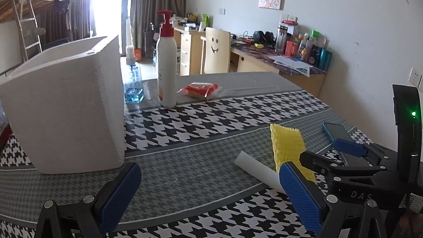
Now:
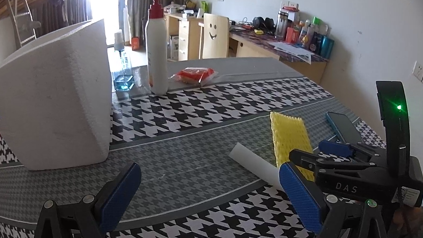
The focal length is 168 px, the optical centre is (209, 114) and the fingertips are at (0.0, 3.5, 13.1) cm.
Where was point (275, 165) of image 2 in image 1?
[275, 170]
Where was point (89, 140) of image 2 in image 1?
[109, 147]
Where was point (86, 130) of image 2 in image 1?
[108, 138]
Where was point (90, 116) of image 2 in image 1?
[112, 126]
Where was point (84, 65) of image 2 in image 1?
[107, 79]
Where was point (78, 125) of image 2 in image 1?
[100, 133]
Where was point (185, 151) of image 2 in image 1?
[195, 158]
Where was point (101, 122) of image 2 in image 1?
[119, 131]
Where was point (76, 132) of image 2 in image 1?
[98, 140]
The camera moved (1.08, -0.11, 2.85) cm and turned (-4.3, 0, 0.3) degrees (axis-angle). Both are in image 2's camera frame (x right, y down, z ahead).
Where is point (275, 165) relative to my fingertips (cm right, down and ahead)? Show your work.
Match in image 1: (275, 170)
Lens distortion: too large to triangulate
Depth by eye ~ 20.4 cm
Right of the camera ~ 8.7 cm
Down from the camera ~ 6.7 cm
Offset = (right, down, depth) - fingertips = (8.7, 6.7, 20.4) - (0.0, 3.5, 13.1) = (8.7, 3.2, 7.3) cm
Between the fingers? no
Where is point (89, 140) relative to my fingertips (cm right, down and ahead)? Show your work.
Match in image 1: (109, 147)
Lens distortion: too large to triangulate
Depth by eye ~ 15.0 cm
Right of the camera ~ -13.3 cm
Down from the camera ~ 2.9 cm
Offset = (right, down, depth) - fingertips = (-13.3, 2.9, 15.0) - (0.0, 3.5, 13.1) = (-13.3, -0.6, 1.9) cm
Between the fingers? no
